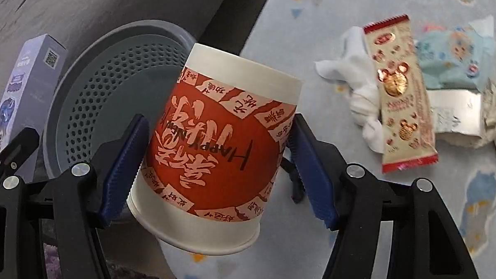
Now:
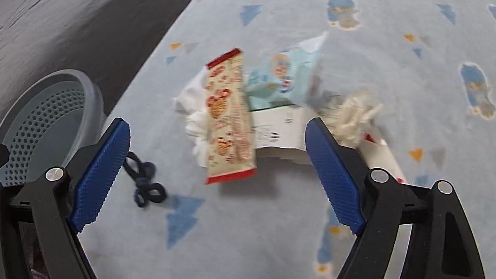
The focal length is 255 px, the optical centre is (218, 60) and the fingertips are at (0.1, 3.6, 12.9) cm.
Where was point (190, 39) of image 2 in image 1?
out of view
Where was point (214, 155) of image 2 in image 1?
[393, 139]
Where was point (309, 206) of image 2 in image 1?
[455, 187]
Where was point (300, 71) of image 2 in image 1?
[483, 57]
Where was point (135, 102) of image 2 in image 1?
[262, 64]
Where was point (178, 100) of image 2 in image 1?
[333, 67]
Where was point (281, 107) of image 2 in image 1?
[461, 90]
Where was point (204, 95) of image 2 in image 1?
[373, 66]
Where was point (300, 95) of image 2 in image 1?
[483, 81]
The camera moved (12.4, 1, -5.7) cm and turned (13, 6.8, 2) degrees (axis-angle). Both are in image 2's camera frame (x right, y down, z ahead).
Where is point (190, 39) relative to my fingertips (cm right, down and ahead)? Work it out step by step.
In image 1: out of view, so can't triangulate
Estimated depth ≈ 38.6 cm
Right of the camera = (x - centre x) · depth / focal length = (190 - 218) · 38.6 / 255 = -4.2 cm
Down from the camera = (y - centre y) · depth / focal length = (39 - 60) · 38.6 / 255 = -3.2 cm
Offset = (right, down, depth) - fingertips = (-4.2, -3.2, 38.6) - (0.1, 3.6, 12.9) = (-4.3, -6.8, 25.7) cm
Is that point where the fingertips would close? no
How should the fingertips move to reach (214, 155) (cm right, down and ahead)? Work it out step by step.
In image 1: (393, 139)
Lens distortion: too large to triangulate
Estimated depth ≈ 21.0 cm
Right of the camera ≈ -0.3 cm
Down from the camera ≈ 8.2 cm
Offset = (right, down, depth) - fingertips = (-0.3, 8.2, 21.0) - (0.1, 3.6, 12.9) = (-0.4, 4.6, 8.1) cm
Is that point where the fingertips would close? no
